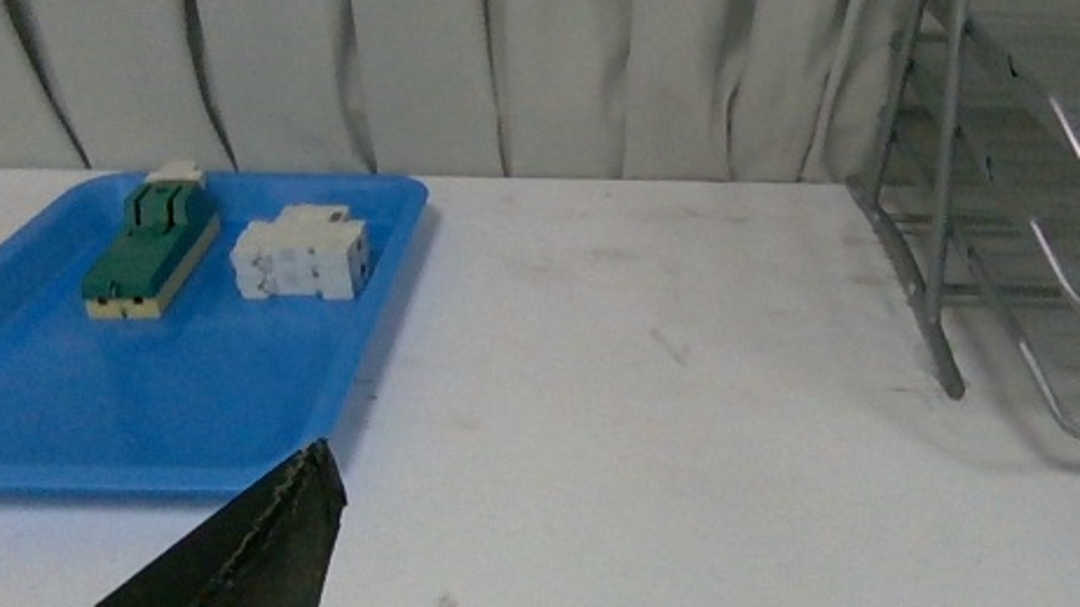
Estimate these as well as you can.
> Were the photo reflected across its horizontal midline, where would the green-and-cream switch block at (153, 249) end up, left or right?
left
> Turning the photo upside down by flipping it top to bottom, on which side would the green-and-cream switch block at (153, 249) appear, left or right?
left
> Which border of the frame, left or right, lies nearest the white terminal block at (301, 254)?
left
